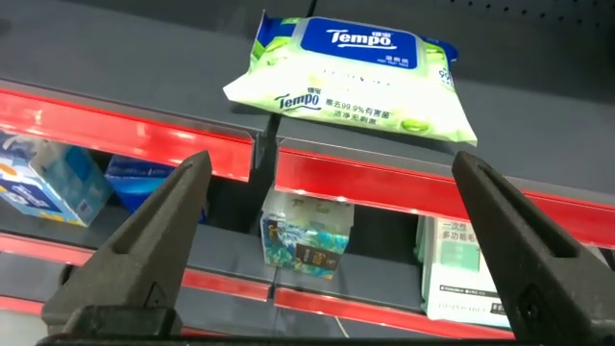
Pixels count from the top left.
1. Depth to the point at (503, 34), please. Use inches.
15.8 inches
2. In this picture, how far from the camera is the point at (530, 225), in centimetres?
8.5 centimetres
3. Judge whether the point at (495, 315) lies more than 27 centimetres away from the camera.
yes
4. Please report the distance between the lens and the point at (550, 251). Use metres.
0.078 metres
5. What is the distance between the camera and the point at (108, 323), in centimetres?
6.0 centimetres
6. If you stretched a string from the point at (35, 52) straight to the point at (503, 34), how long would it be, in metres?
0.531 metres
